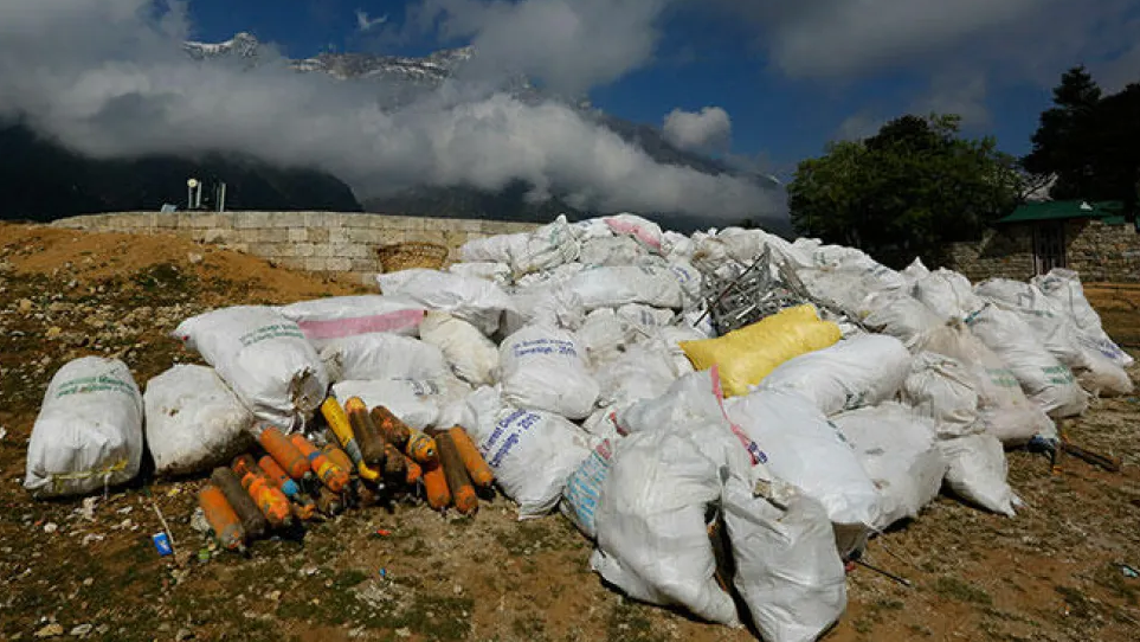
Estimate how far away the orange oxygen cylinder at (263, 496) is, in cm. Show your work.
Endpoints: (238, 457), (288, 525)
Real span ≈ 38.2 cm
Span in pixels = √((288 - 238)² + (525 - 457)²) = 84 px
Focal length ≈ 550 px
Depth = focal length × real span / span in pixels = 550 × 38.2 / 84 = 250.1 cm
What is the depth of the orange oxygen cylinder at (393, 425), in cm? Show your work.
Endpoints: (370, 410), (407, 442)
Real span ≈ 25.1 cm
Span in pixels = √((407 - 370)² + (442 - 410)²) = 49 px
Depth = focal length × real span / span in pixels = 550 × 25.1 / 49 = 281.7 cm
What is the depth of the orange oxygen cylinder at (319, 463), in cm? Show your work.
Endpoints: (289, 436), (349, 485)
Real span ≈ 36.6 cm
Span in pixels = √((349 - 289)² + (485 - 436)²) = 77 px
Depth = focal length × real span / span in pixels = 550 × 36.6 / 77 = 261.4 cm
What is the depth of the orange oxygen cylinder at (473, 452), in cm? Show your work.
Endpoints: (453, 426), (488, 486)
Real span ≈ 36.9 cm
Span in pixels = √((488 - 453)² + (486 - 426)²) = 69 px
Depth = focal length × real span / span in pixels = 550 × 36.9 / 69 = 294.1 cm
